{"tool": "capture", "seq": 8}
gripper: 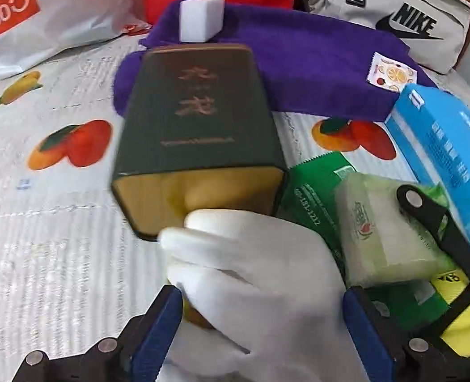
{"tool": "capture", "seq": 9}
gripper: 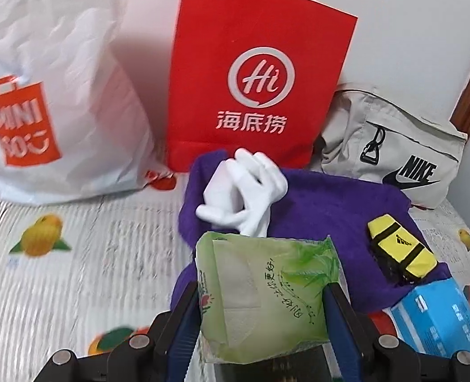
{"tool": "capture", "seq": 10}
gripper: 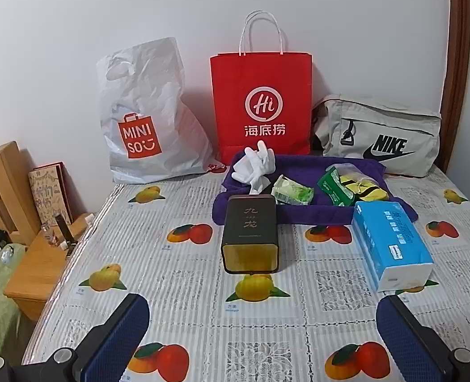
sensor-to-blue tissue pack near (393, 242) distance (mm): 340
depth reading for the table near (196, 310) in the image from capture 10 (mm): 341
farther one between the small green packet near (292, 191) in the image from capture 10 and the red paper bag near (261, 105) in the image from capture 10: red paper bag
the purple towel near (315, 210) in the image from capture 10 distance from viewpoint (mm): 464
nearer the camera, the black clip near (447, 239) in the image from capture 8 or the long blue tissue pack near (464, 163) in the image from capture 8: black clip
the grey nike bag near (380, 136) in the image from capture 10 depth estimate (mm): 585
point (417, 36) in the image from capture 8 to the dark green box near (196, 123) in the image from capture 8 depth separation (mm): 208
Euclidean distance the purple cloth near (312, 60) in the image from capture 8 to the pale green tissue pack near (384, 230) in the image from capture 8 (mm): 259
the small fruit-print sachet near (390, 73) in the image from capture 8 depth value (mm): 279
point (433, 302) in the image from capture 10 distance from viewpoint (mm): 299
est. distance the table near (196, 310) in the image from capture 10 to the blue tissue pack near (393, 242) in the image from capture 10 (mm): 295
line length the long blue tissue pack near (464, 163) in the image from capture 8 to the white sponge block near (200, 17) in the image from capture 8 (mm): 279
